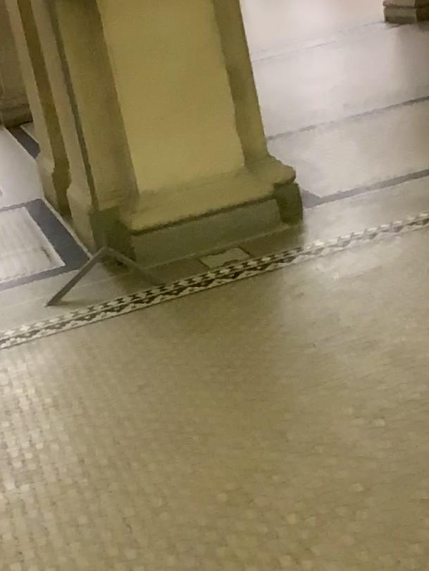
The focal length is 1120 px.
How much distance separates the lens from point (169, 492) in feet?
10.0

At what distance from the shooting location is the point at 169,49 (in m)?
4.88

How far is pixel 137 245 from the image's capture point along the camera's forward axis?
15.8 feet

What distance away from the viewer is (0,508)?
10.3 feet

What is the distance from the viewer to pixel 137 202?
194 inches

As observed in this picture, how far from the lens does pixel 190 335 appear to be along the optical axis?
13.6 feet

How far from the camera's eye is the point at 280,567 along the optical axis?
2.64 meters

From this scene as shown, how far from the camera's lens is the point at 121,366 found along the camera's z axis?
3973mm
